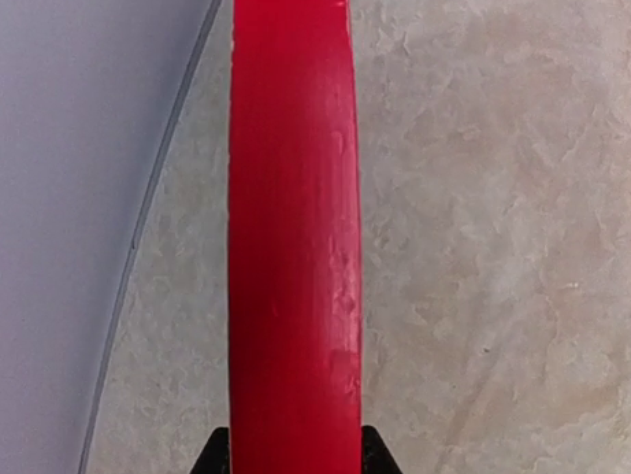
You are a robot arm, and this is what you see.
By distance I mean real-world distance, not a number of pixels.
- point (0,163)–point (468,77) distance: 450 mm.
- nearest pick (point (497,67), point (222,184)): Point (497,67).
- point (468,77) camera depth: 373 mm.
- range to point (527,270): 331 mm.
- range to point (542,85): 340 mm.
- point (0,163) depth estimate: 411 mm.
